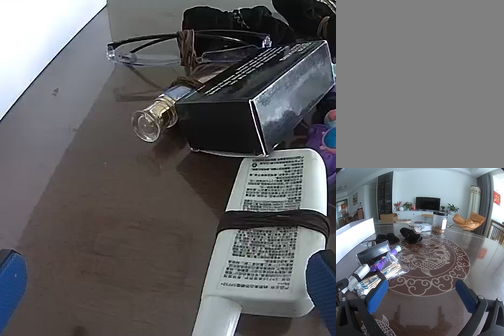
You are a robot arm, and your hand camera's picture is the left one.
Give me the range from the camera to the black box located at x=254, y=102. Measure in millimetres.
~161 millimetres
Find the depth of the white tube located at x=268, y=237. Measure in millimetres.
~137 millimetres
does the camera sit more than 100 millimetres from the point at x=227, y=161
Yes
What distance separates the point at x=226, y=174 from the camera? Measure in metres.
~0.210 metres
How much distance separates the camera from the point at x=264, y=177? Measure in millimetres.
~161 millimetres
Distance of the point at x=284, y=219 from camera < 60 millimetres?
No
